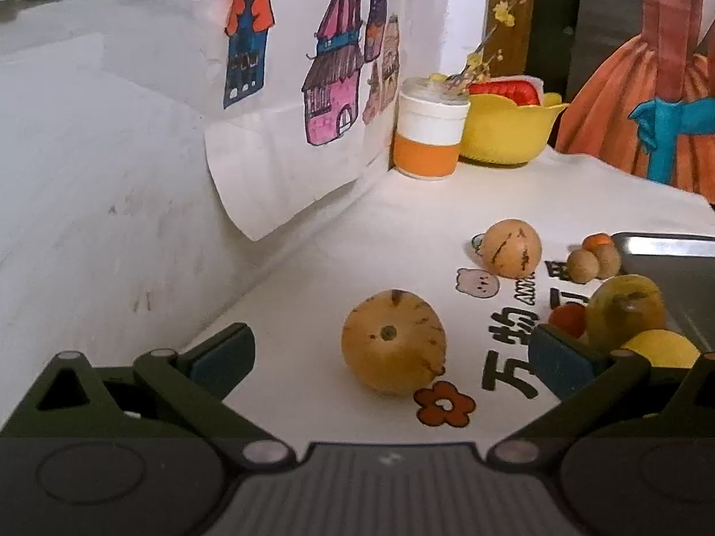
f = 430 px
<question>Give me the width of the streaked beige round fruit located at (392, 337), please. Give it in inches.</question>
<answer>Approximately 1.8 inches.</answer>
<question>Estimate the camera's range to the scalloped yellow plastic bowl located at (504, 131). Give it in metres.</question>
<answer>Approximately 0.511 metres.</answer>
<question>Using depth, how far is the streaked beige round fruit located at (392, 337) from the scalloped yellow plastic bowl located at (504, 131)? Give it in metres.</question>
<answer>Approximately 0.393 metres.</answer>
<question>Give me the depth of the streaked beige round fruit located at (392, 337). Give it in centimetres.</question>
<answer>Approximately 18.3 centimetres.</answer>
